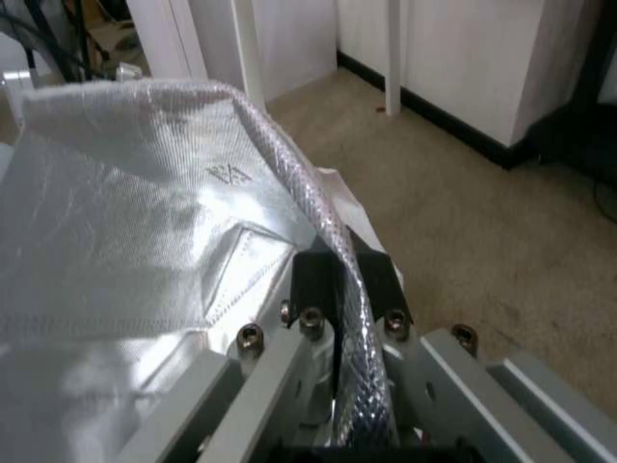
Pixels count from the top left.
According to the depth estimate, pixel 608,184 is 736 millimetres from the camera.
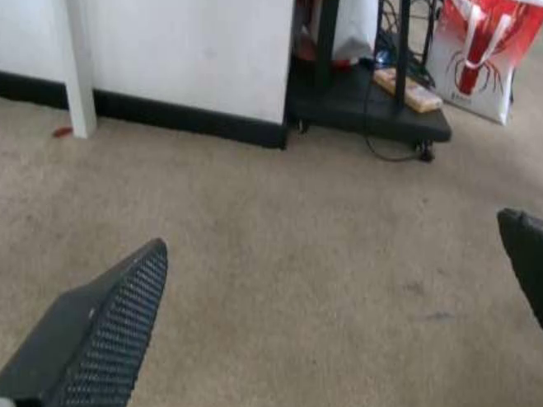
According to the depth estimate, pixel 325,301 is 622 millimetres from the camera.
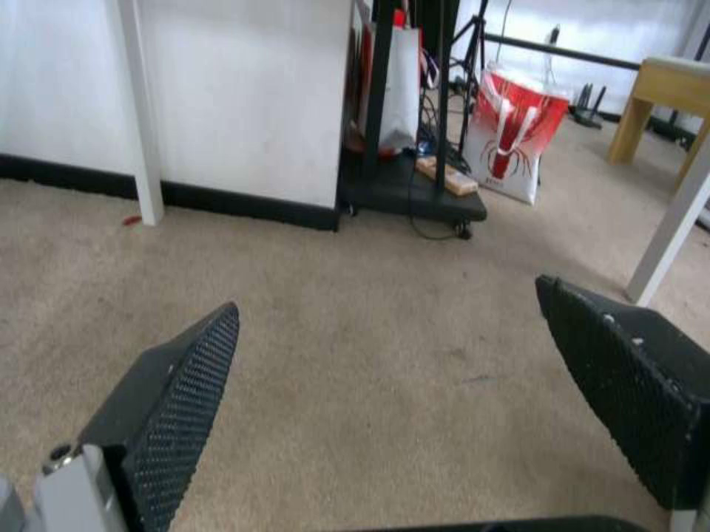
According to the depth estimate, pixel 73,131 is 821 millimetres from the camera.
